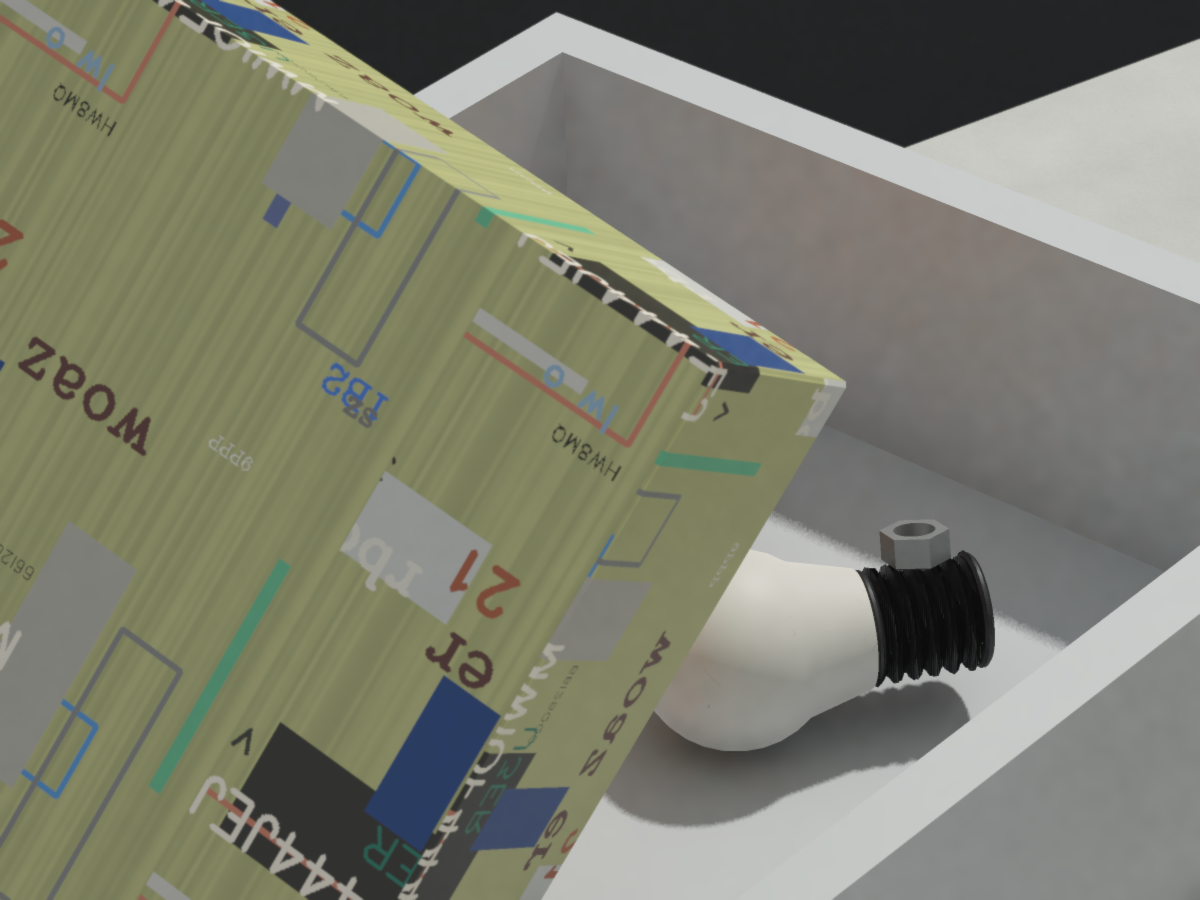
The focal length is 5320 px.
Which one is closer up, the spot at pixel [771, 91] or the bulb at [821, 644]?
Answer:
The bulb at [821, 644], it seems.
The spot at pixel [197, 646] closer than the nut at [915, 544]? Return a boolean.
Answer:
true
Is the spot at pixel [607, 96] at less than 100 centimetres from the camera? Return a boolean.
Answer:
false
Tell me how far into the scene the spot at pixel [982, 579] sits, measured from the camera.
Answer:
Estimated at 112.0 centimetres.
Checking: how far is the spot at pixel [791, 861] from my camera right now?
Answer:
Roughly 97.6 centimetres from the viewpoint.
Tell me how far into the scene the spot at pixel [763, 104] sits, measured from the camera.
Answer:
Looks like 121.2 centimetres.
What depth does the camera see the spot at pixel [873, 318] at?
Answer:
It's about 120.5 centimetres away.
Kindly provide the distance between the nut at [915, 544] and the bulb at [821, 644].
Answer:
Approximately 3.1 centimetres.
